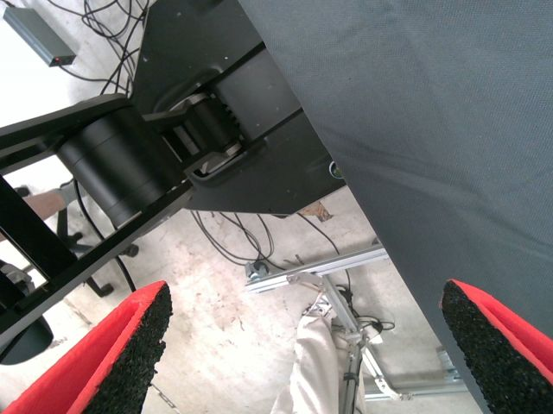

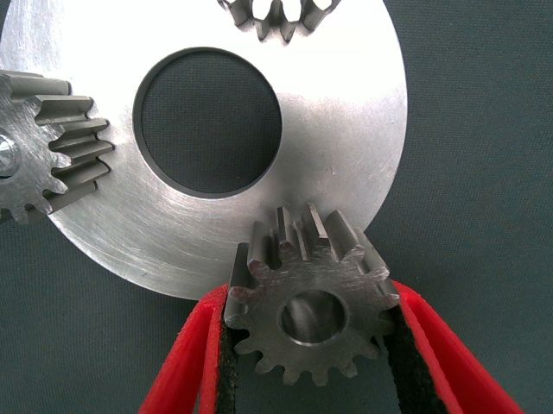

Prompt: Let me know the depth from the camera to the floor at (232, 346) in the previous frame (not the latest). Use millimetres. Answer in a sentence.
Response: Along the camera's viewing axis, the floor at (232, 346) in the previous frame (not the latest) is 1872 millimetres out.

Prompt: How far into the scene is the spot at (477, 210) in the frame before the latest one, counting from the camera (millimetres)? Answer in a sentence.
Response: The spot at (477, 210) in the frame before the latest one sits 200 millimetres from the camera.

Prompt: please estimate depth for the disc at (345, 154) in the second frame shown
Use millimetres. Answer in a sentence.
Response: Along the camera's viewing axis, the disc at (345, 154) in the second frame shown is 116 millimetres out.

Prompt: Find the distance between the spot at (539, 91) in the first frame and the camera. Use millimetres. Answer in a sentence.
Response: From where the picture was taken, the spot at (539, 91) in the first frame is about 165 millimetres away.

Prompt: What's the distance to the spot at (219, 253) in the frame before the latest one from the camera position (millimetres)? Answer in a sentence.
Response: From where the picture was taken, the spot at (219, 253) in the frame before the latest one is about 1550 millimetres away.

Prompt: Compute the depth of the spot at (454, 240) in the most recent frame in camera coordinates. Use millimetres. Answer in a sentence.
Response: Looking through the camera, the spot at (454, 240) in the most recent frame is about 136 millimetres away.

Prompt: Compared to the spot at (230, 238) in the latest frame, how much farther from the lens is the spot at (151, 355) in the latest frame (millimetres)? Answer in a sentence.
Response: Along the viewing axis, the spot at (151, 355) in the latest frame lies beyond the spot at (230, 238) in the latest frame by 25 millimetres.

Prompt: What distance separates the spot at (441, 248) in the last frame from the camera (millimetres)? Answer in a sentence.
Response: The distance between the camera and the spot at (441, 248) in the last frame comes out to 137 millimetres.

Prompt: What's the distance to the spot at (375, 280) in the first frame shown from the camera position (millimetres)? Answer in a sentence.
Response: From where the picture was taken, the spot at (375, 280) in the first frame shown is about 1355 millimetres away.

